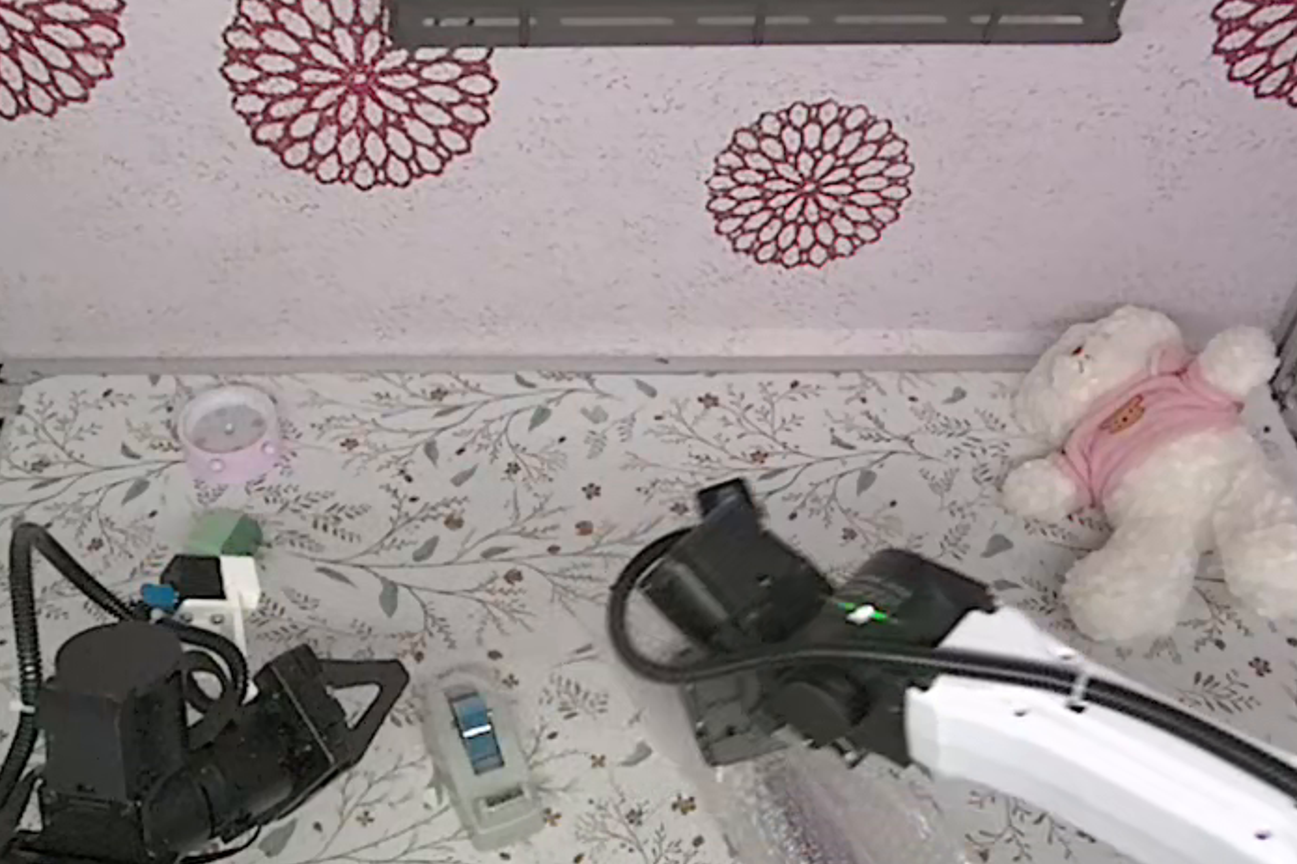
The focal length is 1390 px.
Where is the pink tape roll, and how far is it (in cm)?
(237, 445), 115.1 cm
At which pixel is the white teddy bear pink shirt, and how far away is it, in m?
(1144, 437), 1.070 m
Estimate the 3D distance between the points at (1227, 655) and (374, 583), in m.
0.655
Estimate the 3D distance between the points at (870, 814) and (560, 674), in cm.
25.1
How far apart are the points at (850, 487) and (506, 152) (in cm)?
39.4
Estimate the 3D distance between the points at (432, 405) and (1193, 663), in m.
0.647
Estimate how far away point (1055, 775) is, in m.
0.532
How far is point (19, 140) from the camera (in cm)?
109.9
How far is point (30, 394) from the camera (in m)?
1.230
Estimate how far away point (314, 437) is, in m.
1.189
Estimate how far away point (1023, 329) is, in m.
1.258
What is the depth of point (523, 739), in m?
0.996
